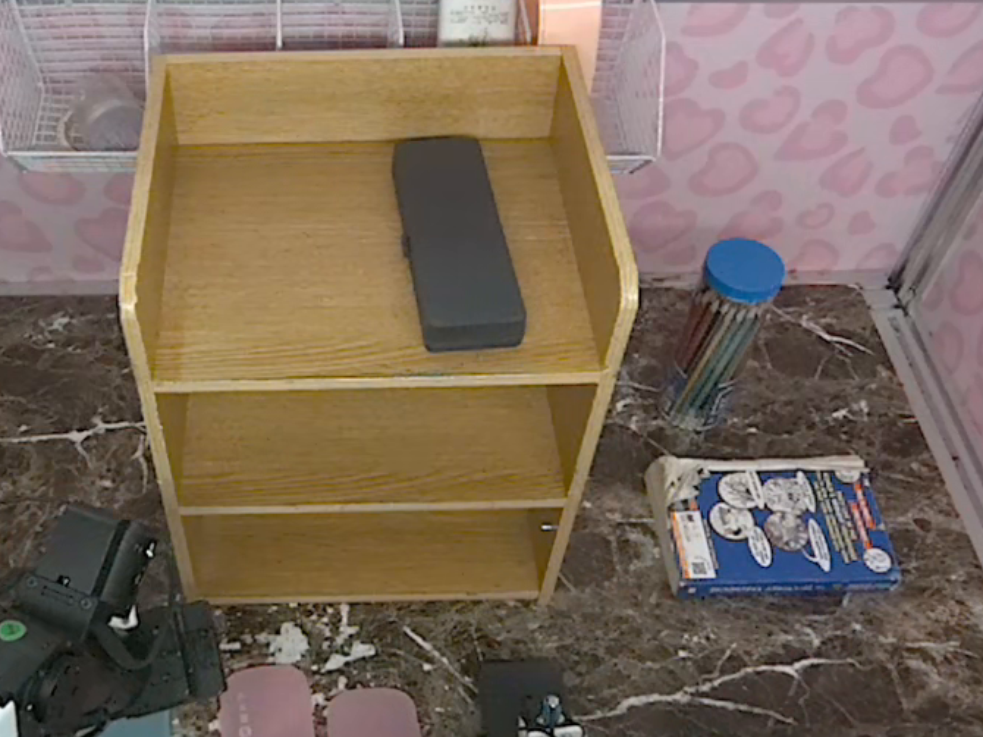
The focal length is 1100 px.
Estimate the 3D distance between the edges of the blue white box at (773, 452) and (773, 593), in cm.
14.0
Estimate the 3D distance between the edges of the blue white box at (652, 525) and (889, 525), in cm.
21.6
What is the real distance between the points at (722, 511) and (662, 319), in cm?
27.2
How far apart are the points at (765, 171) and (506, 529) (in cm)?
49.4
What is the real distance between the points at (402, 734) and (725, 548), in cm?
34.1
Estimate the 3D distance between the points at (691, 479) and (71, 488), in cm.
59.4
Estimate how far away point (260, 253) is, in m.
0.81
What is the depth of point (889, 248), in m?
1.26
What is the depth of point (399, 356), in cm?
74.6
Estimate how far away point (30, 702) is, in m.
0.57
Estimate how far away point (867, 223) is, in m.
1.22
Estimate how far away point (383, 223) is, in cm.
82.9
